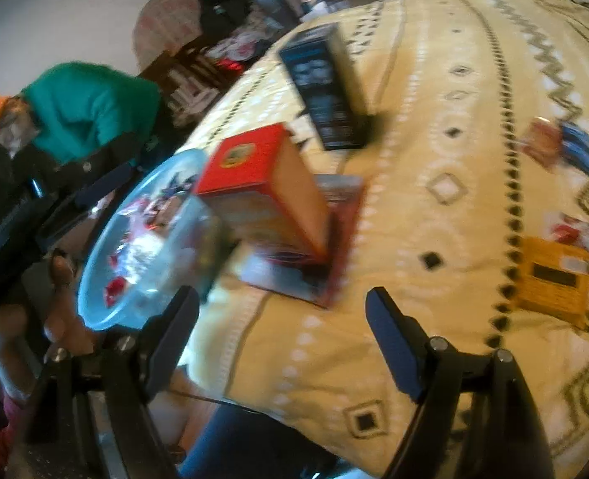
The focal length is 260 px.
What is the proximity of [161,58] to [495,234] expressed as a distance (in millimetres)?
2110

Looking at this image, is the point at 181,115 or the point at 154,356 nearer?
the point at 154,356

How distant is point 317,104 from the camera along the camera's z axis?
1.061 feet

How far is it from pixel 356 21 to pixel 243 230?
3.099 feet

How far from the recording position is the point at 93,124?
574 mm

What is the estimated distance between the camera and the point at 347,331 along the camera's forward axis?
9.55 inches

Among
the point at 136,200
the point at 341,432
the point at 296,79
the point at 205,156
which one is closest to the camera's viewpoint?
the point at 341,432

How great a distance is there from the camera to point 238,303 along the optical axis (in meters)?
0.308

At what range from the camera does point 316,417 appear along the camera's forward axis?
8.25 inches

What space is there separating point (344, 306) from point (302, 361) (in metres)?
0.072

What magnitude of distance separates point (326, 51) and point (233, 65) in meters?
1.818

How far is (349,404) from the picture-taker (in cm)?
20.1

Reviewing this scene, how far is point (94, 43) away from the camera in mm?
972

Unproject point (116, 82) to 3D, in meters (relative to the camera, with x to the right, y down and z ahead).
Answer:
(-0.536, -0.474, 0.532)

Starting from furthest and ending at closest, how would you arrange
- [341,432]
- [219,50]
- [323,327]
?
[219,50], [323,327], [341,432]

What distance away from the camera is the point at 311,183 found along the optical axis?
0.844ft

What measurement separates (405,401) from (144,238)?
347 millimetres

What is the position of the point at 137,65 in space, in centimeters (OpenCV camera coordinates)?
(-109.9, -123.0, 126.2)

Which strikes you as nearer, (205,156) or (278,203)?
(278,203)

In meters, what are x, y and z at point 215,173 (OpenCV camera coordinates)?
(-0.068, -0.056, 0.209)

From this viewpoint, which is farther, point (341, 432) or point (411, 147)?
point (411, 147)

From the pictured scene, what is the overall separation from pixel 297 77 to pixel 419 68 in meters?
0.289

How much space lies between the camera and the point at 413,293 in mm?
229
